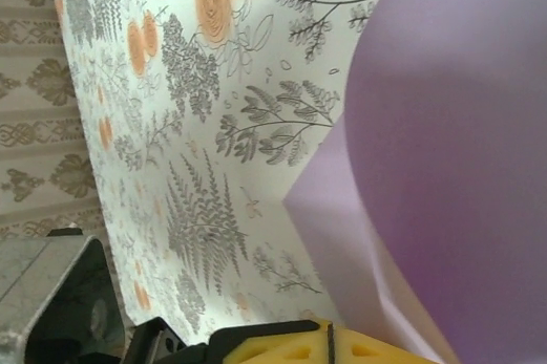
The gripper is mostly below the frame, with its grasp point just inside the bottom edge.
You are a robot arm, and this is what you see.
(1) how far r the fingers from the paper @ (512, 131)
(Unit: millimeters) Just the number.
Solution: 65
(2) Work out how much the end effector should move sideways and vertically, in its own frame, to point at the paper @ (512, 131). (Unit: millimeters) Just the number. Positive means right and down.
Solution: 42, -45
